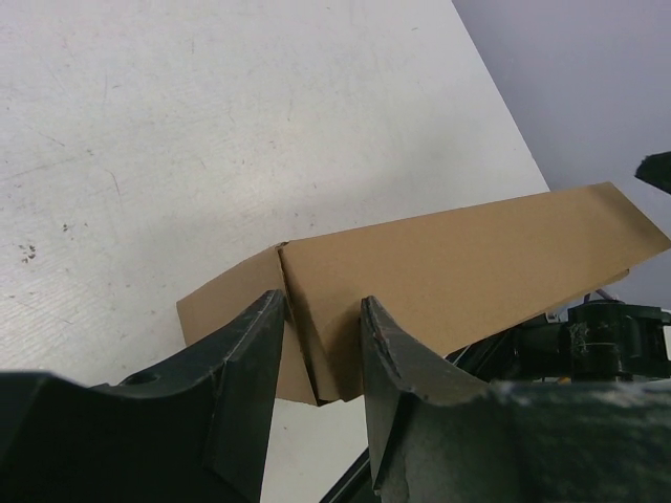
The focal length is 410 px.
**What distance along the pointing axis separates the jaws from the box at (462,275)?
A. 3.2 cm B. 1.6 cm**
A.

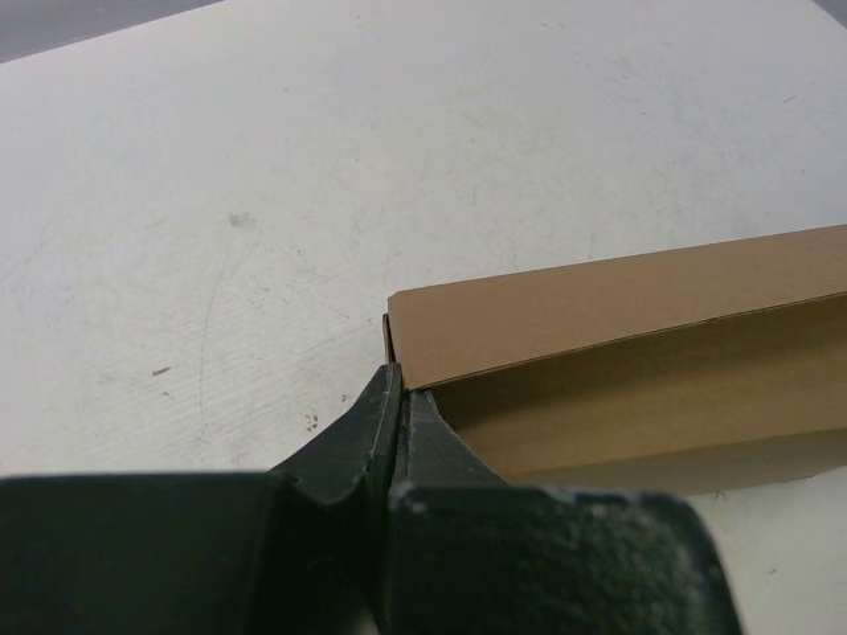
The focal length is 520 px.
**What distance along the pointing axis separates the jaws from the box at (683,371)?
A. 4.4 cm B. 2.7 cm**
B.

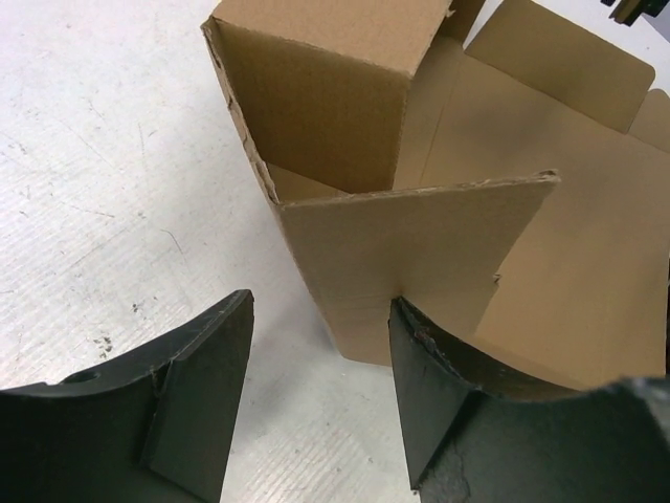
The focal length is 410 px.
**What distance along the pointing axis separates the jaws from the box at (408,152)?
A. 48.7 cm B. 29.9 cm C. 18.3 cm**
C.

